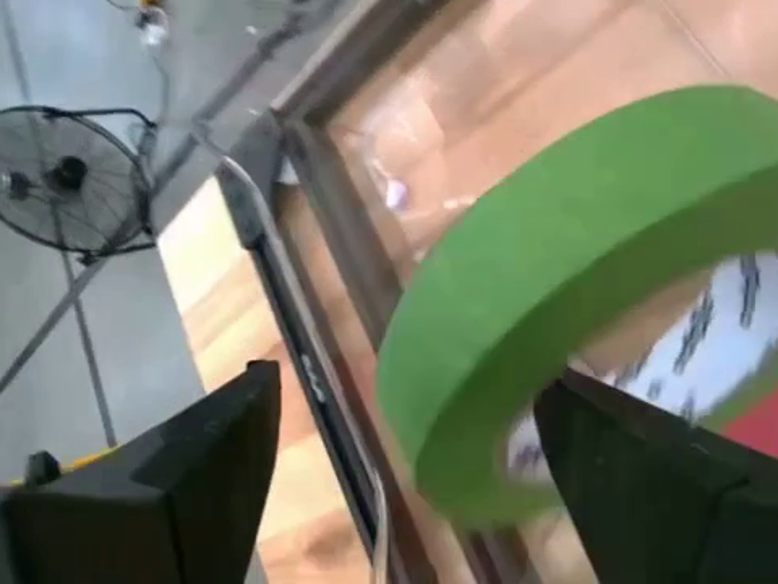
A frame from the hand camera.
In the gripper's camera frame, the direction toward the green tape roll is up.
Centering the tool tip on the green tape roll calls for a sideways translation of 3.8cm to the right.
